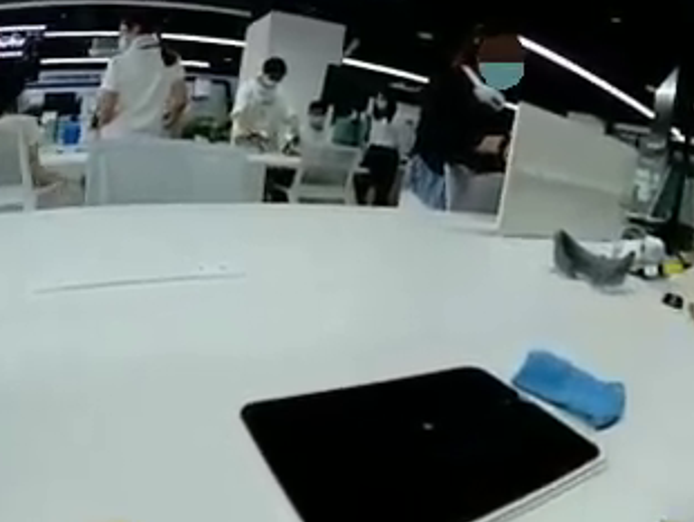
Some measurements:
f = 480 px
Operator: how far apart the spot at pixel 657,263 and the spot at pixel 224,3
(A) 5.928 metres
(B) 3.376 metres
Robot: A
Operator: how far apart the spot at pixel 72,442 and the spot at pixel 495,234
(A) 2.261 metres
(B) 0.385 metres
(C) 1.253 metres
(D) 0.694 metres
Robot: C
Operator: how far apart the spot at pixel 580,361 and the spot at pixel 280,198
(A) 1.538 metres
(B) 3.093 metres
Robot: B
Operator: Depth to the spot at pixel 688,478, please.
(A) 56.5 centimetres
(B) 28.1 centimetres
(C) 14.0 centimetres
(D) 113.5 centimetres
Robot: B
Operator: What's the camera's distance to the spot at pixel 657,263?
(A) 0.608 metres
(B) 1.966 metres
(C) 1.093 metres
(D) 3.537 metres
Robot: C
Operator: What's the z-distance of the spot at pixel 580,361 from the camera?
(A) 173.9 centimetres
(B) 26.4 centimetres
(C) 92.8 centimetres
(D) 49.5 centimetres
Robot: D
